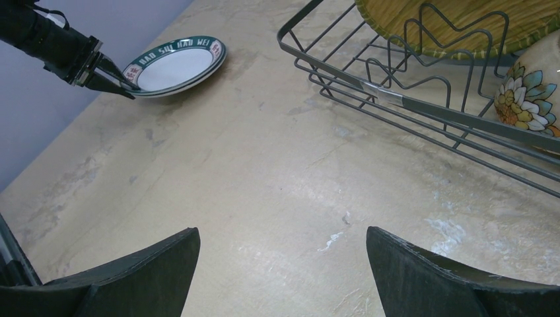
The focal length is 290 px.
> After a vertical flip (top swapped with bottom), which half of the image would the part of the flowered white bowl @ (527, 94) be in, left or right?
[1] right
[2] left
1
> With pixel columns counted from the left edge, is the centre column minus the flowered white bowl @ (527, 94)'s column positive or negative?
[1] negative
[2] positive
1
